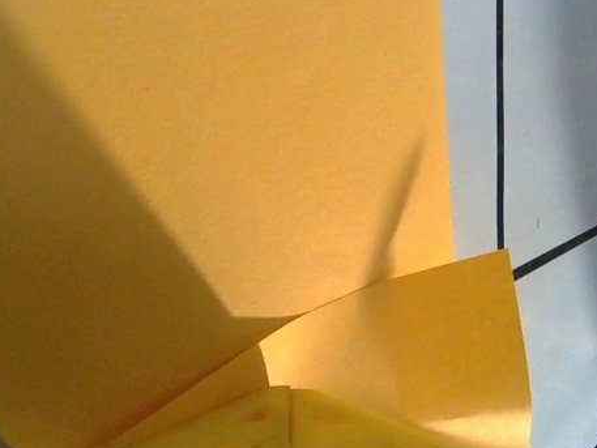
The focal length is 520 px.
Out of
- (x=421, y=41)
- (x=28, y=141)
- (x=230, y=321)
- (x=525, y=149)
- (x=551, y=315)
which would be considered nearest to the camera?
(x=28, y=141)

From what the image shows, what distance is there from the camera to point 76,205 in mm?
67

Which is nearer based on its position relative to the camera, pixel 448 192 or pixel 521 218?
pixel 448 192

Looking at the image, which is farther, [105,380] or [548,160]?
[548,160]

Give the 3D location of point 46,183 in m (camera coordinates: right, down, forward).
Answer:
(-0.032, -0.005, 0.064)

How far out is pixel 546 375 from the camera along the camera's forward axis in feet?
0.599

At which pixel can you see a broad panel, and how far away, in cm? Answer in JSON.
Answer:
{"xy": [191, 145], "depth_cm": 7.7}

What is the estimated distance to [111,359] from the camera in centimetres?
7.2

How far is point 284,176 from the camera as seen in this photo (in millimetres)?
90

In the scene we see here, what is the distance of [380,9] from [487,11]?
0.145 feet

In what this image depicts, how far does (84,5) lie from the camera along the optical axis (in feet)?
0.214

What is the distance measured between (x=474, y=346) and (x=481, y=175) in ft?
0.159

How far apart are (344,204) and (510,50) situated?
0.078m

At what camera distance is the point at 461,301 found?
0.111 m

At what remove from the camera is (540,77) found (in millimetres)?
157

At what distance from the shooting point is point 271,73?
8.7cm

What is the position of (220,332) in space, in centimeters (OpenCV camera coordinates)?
(-1.3, 1.8, 8.4)
